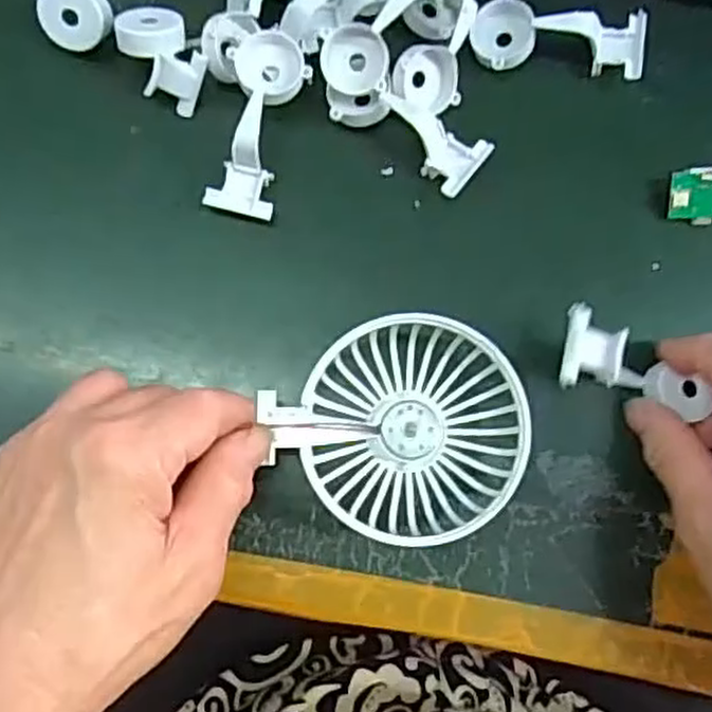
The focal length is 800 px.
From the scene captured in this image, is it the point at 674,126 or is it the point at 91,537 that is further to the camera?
the point at 674,126

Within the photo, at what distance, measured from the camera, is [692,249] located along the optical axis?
354 millimetres

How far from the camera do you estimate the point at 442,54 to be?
341mm

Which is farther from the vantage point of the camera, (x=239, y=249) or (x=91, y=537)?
(x=239, y=249)

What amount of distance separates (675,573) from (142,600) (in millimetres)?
217

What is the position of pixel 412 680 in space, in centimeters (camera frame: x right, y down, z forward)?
(2.8, 16.0, 39.1)

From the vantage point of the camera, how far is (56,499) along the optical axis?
0.797 ft

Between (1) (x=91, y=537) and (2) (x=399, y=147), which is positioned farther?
(2) (x=399, y=147)

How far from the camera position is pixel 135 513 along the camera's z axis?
0.243 metres

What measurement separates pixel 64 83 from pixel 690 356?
11.44 inches

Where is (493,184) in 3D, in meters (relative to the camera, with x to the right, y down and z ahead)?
(0.060, -0.075, 0.350)

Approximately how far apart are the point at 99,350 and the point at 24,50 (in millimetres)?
140

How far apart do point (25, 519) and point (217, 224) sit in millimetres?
157

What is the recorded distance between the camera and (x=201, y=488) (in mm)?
277

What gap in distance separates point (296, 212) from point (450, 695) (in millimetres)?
241

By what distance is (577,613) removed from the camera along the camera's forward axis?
33.3 centimetres

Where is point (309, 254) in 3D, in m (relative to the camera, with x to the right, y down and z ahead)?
(-0.021, -0.045, 0.358)

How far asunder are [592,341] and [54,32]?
0.853 feet

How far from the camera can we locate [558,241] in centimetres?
35.3

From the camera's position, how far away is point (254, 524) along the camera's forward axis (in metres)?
0.334

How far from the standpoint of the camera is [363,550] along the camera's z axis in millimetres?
334
